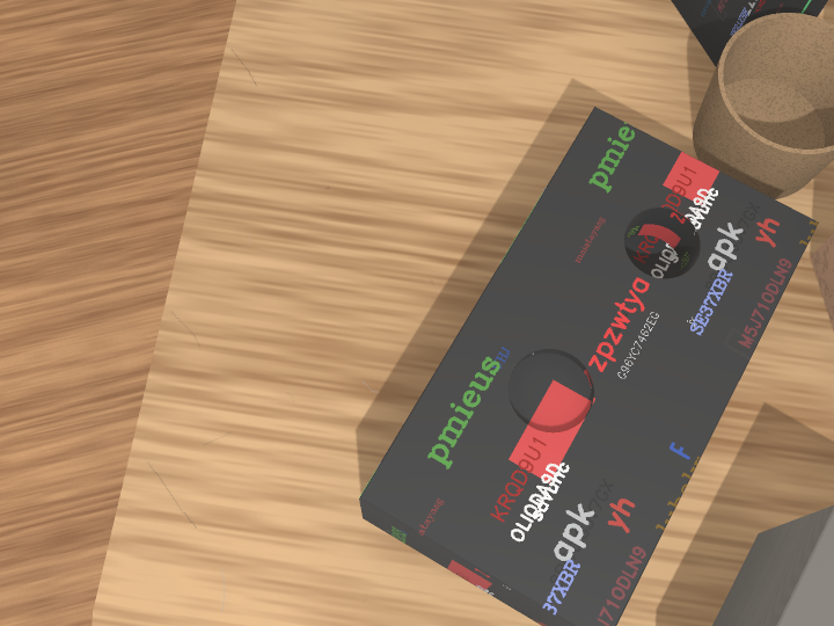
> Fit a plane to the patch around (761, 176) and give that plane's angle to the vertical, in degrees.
4
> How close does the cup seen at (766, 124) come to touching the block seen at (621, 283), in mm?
19
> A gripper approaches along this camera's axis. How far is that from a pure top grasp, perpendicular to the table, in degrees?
19
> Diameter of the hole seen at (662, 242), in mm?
27
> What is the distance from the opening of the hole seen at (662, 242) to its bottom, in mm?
25
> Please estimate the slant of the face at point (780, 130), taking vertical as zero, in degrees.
90
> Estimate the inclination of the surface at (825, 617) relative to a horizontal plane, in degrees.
0
